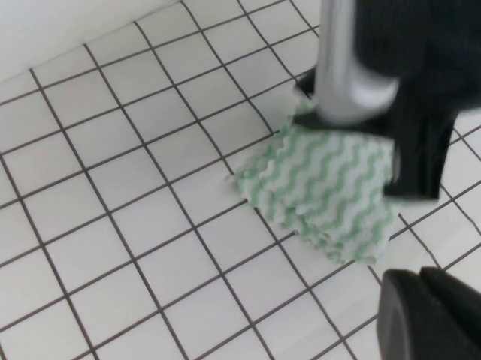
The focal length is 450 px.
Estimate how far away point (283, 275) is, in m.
0.324
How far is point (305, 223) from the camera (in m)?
0.342
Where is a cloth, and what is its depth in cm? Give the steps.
Location: (314, 183)
Edge pixels: (236, 178), (395, 206)
Size in pixels = sqrt((395 - 236)^2 + (206 - 178)^2) = 161 px
Physical size: about 12.6 cm
Distance from the camera = focal length * physical size / size in pixels = 450 * 12.6 / 161 = 35.2 cm
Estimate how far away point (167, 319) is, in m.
0.304
